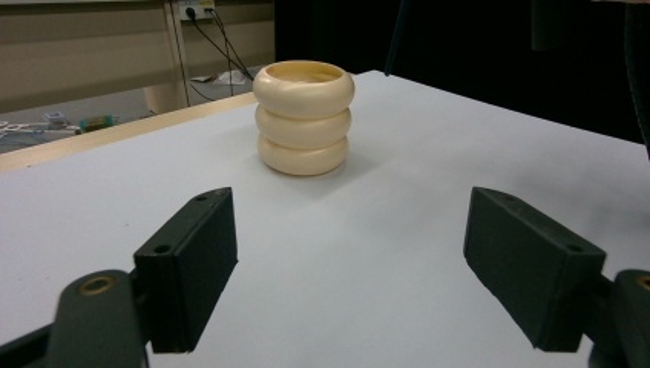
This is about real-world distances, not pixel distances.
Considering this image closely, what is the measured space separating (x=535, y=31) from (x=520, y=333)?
236 mm

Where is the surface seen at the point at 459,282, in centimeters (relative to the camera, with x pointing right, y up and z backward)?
(10.1, -7.4, -24.9)

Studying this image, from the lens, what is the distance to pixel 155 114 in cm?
205.7

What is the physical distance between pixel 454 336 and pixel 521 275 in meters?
0.16

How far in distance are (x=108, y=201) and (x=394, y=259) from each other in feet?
0.86

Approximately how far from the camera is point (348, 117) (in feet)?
1.13

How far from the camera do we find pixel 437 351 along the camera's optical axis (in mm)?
203

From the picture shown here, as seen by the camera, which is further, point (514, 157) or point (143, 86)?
point (143, 86)

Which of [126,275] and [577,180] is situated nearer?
[126,275]

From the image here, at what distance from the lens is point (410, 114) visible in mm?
523

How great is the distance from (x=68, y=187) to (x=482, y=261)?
368 mm

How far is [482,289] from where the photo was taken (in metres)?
0.24

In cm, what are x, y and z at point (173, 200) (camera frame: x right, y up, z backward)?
(-14.2, -1.5, -31.2)

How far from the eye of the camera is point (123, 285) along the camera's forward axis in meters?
0.06

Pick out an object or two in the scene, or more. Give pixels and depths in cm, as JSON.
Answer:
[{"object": "cream ribbed holder", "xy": [304, 118], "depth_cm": 31.5}]

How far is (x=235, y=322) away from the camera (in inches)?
8.31

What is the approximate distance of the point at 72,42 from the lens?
4.252ft

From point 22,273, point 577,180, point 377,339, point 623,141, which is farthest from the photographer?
point 623,141
